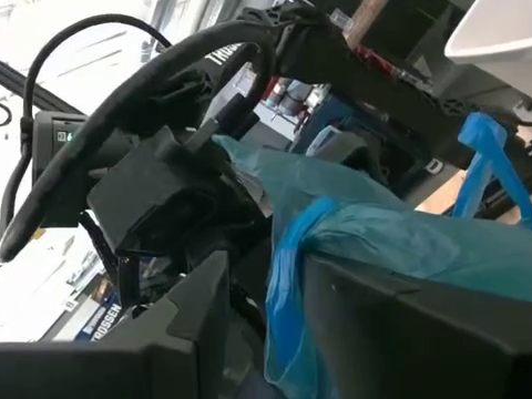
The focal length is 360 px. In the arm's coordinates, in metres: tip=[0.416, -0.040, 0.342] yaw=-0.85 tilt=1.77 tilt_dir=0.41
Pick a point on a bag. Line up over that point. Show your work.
Bag: pixel (299, 249)
Where the gripper would land: (262, 262)
Error right in the image ≈ 0.009 m
Error up in the image ≈ -0.009 m (measured parallel to the ground, though from here the point appears above the landing spot)
Image right, in the arm's axes = (cos(yaw), sin(yaw)) = (cos(-0.85), sin(-0.85)) = (0.660, -0.751)
Image up, in the arm's axes = (-sin(yaw), cos(yaw)) = (0.751, 0.660)
Move = error right × image right + error up × image up = 0.009 × (0.660, -0.751) + (-0.009) × (0.751, 0.660) = (-0.001, -0.013) m
Goal = tip + move = (0.416, -0.040) + (-0.001, -0.013) = (0.415, -0.053) m
Length of the move = √((-0.001)² + (-0.013)²) = 0.013 m
Lined up before the move (within 0.02 m)? 0.013 < 0.02, so yes
